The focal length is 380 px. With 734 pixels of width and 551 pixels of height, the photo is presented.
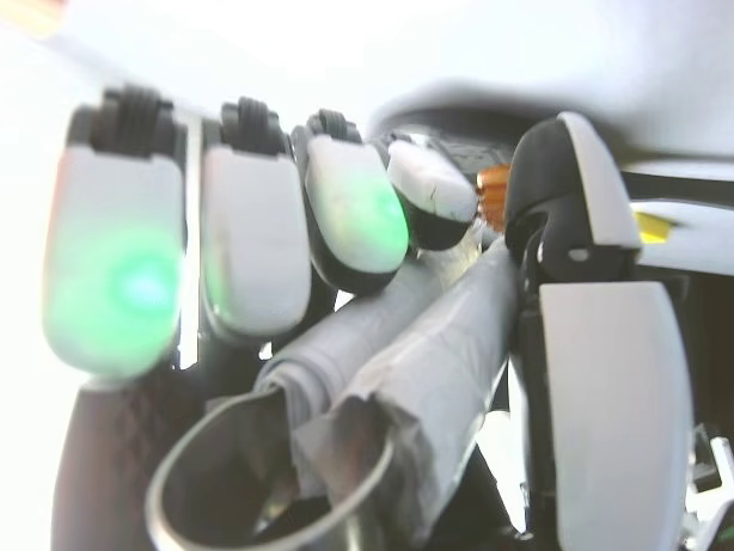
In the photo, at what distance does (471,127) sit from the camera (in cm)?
18.0

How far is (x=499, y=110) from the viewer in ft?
0.557

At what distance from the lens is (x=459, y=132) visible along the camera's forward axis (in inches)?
7.17

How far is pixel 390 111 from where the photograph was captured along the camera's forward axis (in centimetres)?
18.9
